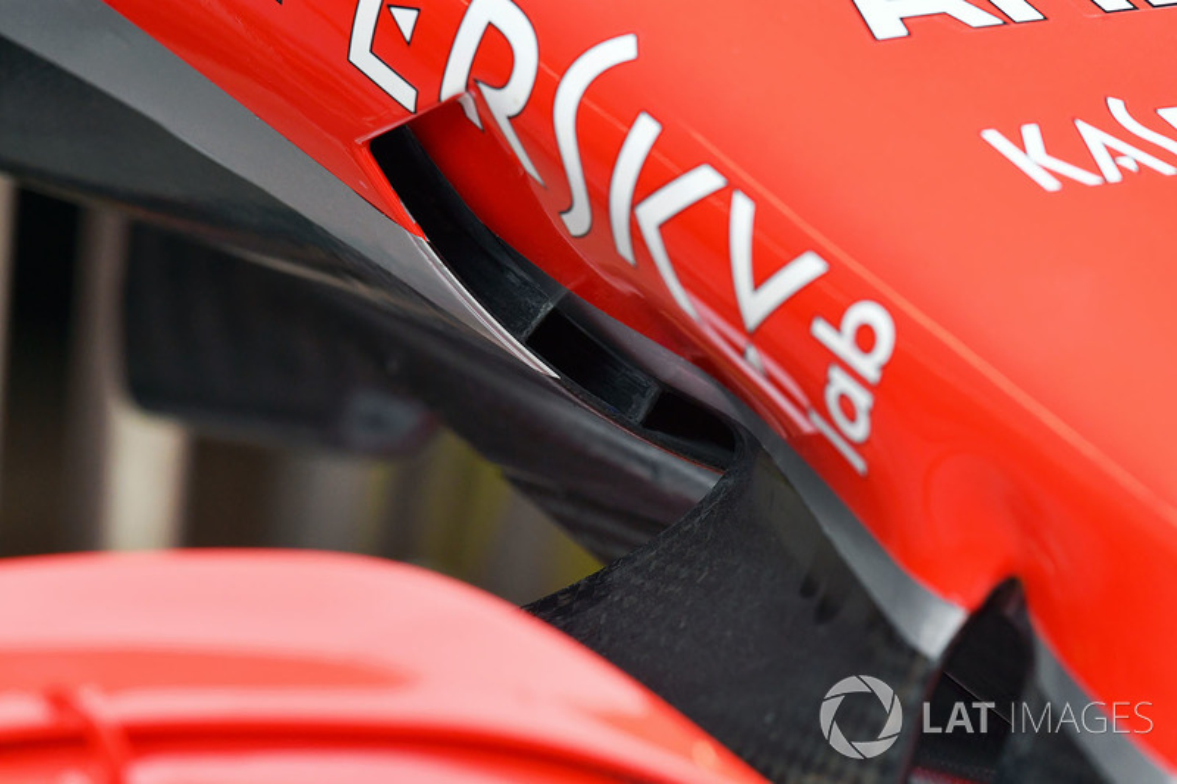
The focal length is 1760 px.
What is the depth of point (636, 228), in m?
0.644
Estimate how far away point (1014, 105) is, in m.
0.644
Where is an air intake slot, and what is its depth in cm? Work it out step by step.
Pixel: (545, 312)
Opposite edges: (371, 147), (724, 465)
Size in the image = sqrt((724 - 371)^2 + (465 - 147)^2) = 475 px
Physical size ≈ 19.0 cm
Distance = focal length * physical size / size in the image = 1760 * 19.0 / 475 = 70.4 cm
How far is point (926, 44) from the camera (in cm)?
65.2
